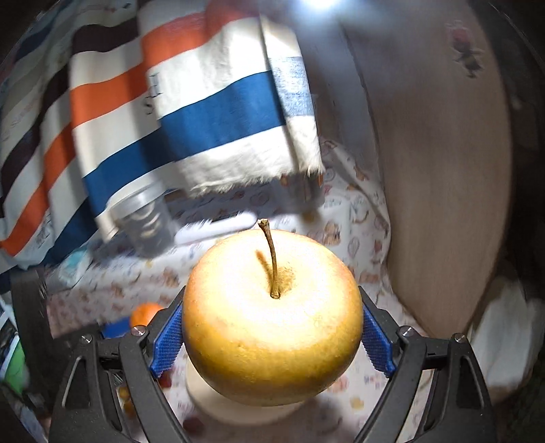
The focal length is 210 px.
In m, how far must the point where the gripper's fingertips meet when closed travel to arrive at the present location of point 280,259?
0.044

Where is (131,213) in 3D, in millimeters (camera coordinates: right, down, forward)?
(-211, -24, 262)

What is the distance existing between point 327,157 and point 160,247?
0.315 m

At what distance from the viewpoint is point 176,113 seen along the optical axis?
207 millimetres

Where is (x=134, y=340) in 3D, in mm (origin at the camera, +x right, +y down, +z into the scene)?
(-54, 43, 60)

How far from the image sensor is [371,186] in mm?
278

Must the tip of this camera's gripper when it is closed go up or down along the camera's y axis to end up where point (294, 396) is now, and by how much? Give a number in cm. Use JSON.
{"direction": "down", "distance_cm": 3.1}

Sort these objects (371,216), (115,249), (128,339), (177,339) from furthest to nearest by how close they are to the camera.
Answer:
(115,249)
(371,216)
(177,339)
(128,339)

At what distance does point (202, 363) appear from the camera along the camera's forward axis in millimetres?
68

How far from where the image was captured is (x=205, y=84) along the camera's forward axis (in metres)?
0.191

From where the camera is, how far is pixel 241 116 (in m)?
0.197

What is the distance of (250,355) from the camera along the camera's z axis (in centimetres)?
6.2

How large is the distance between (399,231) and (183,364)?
15.49 inches

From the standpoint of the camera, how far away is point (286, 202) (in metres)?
0.307

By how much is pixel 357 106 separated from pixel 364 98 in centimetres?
2.6

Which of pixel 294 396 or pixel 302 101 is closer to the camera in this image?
pixel 294 396

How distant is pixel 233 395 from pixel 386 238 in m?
0.300

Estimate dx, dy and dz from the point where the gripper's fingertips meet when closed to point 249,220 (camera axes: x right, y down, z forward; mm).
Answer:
(-34, -49, 169)

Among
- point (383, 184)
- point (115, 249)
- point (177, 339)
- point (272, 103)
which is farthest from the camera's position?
point (115, 249)

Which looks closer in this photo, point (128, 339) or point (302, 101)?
point (128, 339)

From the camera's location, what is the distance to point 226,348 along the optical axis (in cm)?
6.4

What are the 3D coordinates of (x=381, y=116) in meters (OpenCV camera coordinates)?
(0.144, -0.150, 0.220)

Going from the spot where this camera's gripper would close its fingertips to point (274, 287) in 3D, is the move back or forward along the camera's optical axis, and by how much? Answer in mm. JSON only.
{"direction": "back", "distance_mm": 45}

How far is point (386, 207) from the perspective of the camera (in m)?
0.276

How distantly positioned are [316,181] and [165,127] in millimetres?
218

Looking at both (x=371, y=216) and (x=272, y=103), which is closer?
(x=272, y=103)

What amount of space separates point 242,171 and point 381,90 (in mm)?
209
